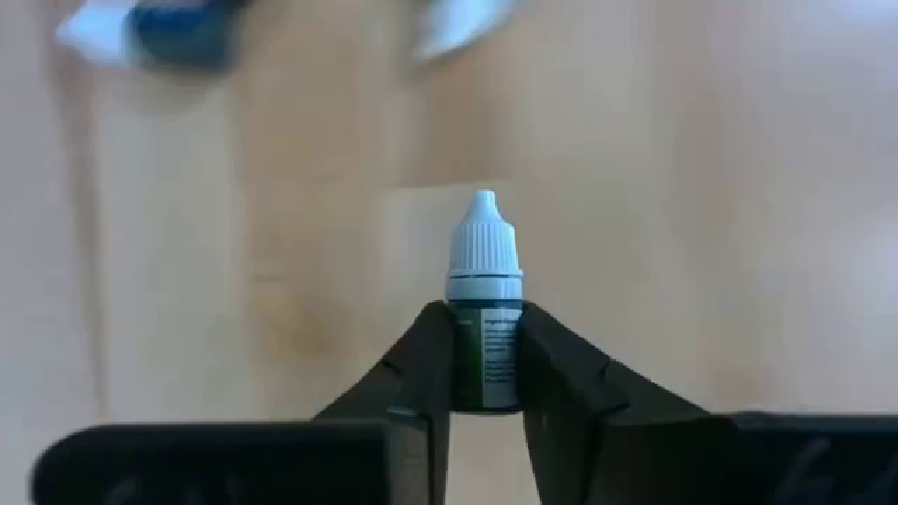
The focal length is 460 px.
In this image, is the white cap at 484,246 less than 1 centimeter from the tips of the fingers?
no
